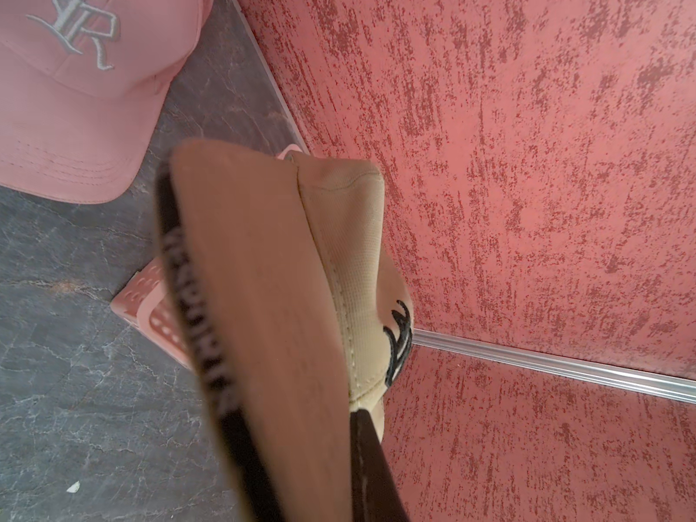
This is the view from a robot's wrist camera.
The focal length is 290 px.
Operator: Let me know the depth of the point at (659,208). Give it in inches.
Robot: 15.2 inches
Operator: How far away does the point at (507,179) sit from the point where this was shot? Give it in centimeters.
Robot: 43.8 centimeters
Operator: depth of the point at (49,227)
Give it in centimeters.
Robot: 23.5 centimeters
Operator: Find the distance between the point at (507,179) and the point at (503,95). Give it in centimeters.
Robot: 12.0 centimeters
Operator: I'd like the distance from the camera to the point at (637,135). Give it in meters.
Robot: 0.337 meters
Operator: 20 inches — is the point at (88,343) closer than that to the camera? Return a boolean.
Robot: true
